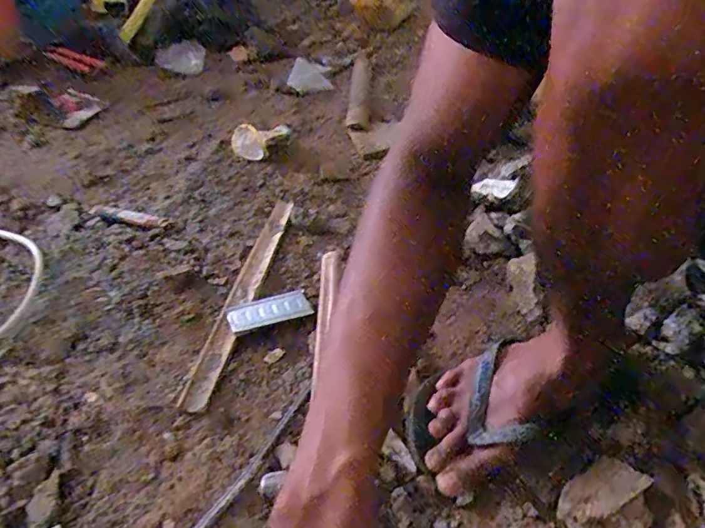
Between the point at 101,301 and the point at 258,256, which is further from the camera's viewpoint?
the point at 258,256

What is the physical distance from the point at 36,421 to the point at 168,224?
0.311m

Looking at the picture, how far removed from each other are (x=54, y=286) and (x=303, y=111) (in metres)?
0.593

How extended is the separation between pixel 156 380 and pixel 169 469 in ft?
0.343

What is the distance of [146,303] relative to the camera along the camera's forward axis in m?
0.610

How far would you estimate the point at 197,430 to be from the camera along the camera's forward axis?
50.4 centimetres

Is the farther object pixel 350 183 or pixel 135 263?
pixel 350 183

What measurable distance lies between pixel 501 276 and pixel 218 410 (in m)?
0.400

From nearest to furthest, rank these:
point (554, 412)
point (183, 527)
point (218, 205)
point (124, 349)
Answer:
point (183, 527), point (554, 412), point (124, 349), point (218, 205)

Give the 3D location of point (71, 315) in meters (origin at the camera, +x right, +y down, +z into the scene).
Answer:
(-0.334, 0.061, 0.591)

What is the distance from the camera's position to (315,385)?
528 mm

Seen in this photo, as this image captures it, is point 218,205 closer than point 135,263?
No

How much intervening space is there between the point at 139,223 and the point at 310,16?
2.243ft

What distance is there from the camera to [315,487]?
1.523ft

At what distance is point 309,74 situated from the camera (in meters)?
1.148

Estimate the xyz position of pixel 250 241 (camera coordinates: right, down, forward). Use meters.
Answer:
(-0.146, -0.032, 0.711)

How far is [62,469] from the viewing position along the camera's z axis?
0.462 meters

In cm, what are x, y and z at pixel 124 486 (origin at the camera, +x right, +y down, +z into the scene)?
(-21.1, 20.6, 46.1)

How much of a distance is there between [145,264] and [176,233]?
71mm

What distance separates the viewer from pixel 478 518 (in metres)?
0.448

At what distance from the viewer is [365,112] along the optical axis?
977 mm

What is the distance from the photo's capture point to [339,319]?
0.587 meters

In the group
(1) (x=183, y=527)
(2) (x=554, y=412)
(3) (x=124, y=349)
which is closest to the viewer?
(1) (x=183, y=527)
